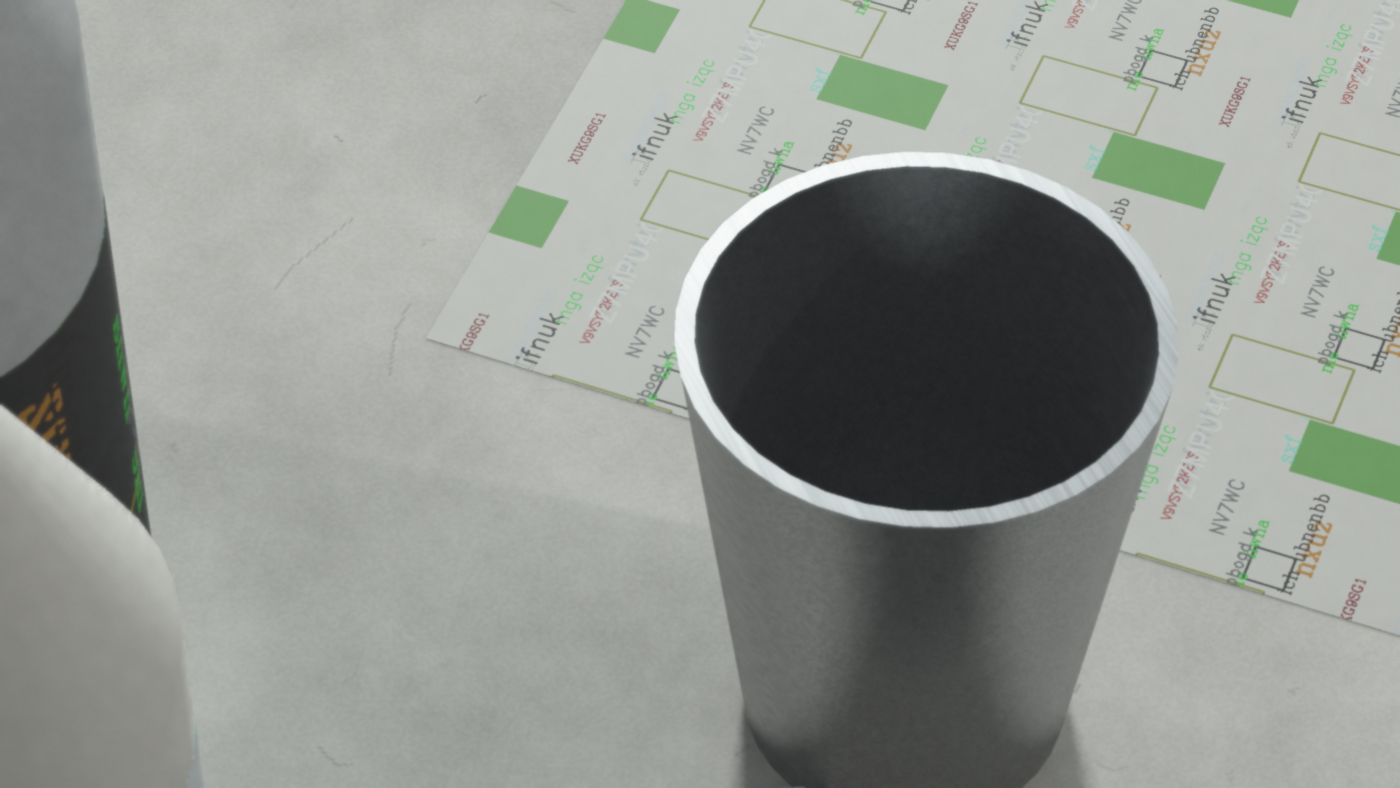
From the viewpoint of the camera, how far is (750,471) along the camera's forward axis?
26.94 inches

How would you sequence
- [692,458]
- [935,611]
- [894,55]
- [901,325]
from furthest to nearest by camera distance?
[894,55] → [692,458] → [901,325] → [935,611]

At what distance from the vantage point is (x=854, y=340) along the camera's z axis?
748mm

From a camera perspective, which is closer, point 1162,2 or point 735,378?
point 735,378

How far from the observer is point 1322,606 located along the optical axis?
784 millimetres

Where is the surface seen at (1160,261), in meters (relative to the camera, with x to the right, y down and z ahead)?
(0.085, -0.025, 0.838)

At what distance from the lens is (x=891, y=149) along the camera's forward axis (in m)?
0.857

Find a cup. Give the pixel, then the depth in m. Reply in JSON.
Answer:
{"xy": [919, 402], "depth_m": 0.759}

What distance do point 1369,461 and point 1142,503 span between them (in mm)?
42

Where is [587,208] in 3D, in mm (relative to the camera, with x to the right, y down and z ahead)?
(-21, -35, 846)

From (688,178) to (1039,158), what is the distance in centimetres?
6.7

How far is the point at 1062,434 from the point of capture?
0.746 m

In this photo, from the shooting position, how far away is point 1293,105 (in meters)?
0.865

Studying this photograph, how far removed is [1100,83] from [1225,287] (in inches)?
2.23

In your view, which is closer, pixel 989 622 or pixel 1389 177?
pixel 989 622

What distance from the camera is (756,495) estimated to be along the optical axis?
689 millimetres

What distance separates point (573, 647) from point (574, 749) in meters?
0.022

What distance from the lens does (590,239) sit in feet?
2.760
